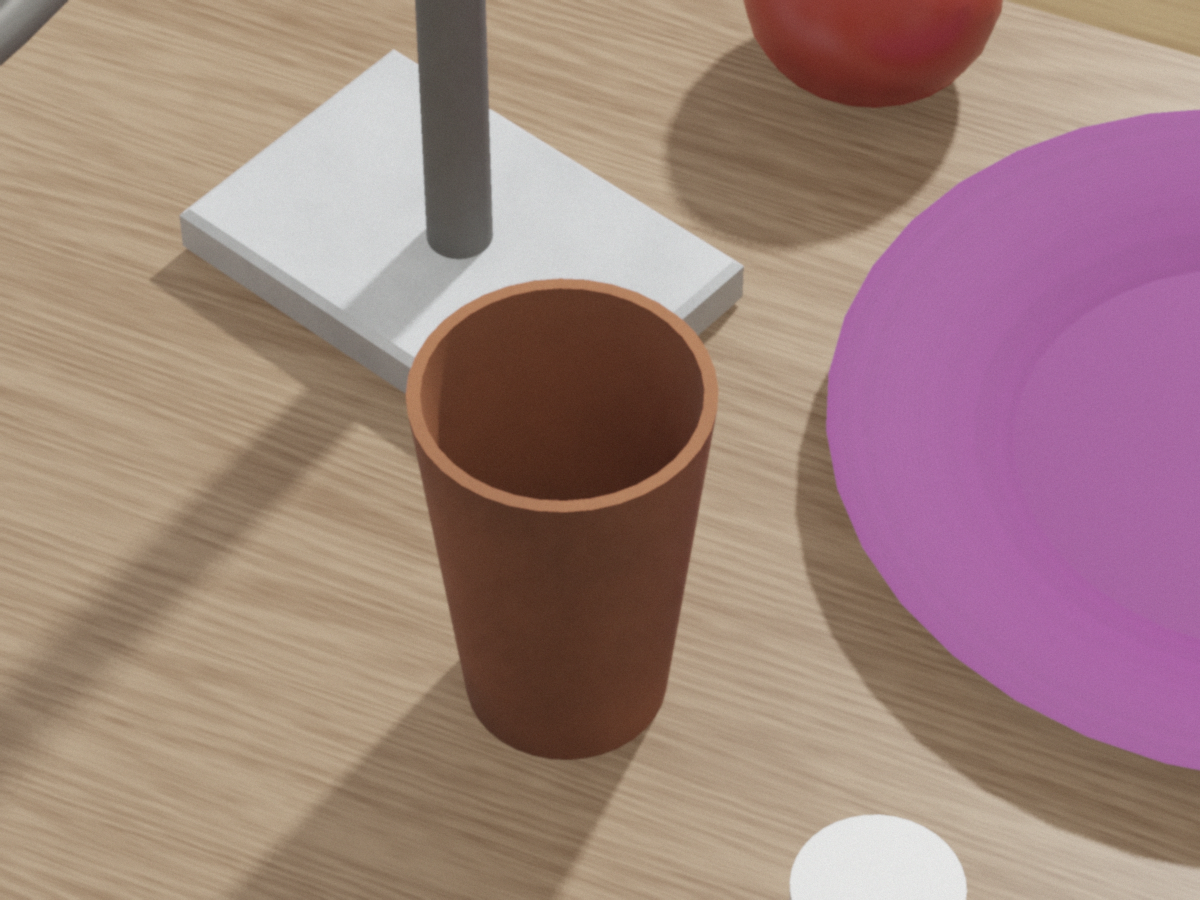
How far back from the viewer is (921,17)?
1053 mm

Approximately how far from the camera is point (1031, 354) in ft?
3.389

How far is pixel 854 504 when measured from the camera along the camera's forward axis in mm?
988

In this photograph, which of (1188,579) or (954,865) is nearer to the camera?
(954,865)

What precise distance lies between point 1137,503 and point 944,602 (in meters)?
0.063

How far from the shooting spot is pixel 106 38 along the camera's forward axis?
1.114 m

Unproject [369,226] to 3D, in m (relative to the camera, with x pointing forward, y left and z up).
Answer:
(1.048, 0.057, 0.056)

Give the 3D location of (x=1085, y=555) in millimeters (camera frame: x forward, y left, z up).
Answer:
(992, -114, -25)

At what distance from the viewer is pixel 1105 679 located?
0.958 metres

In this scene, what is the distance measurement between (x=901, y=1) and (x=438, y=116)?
127mm

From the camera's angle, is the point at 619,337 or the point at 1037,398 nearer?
the point at 619,337

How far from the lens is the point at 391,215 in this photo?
3.446 ft

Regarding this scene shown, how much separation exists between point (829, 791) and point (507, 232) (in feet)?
0.583

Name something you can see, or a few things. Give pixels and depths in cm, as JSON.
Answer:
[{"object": "cup", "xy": [574, 569], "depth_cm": 89.5}]

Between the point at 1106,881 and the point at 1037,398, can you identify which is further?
the point at 1037,398

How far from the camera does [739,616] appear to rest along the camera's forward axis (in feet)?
3.234

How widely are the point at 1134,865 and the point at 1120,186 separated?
0.200 meters

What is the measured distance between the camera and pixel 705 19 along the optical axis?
44.02 inches
